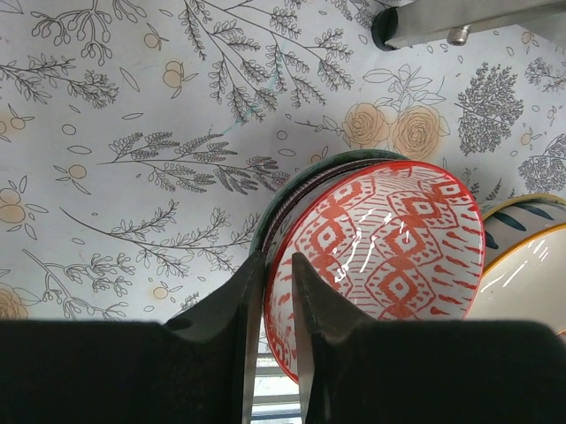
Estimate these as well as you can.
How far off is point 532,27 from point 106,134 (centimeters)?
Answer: roughly 28.1 cm
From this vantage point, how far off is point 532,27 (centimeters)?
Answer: The depth is 22.9 cm.
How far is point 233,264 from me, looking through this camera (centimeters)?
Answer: The depth is 23.2 cm.
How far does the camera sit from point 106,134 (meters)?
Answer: That's 0.186 m.
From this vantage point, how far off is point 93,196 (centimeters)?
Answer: That's 19.4 cm.
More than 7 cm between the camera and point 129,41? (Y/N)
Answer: Y.
